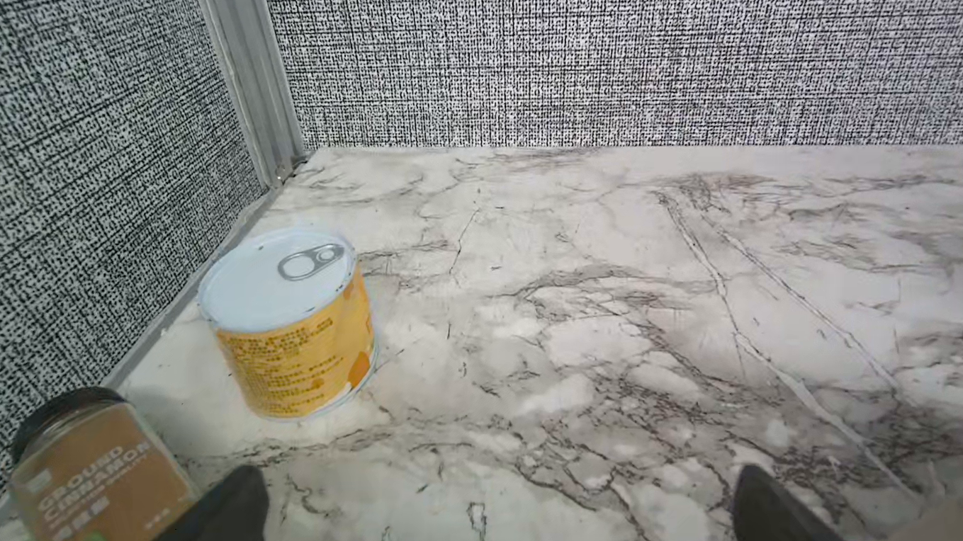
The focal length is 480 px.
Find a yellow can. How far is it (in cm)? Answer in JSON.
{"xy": [281, 294], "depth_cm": 22.6}
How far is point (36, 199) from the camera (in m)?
0.286
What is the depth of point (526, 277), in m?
0.320
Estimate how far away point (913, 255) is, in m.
0.321
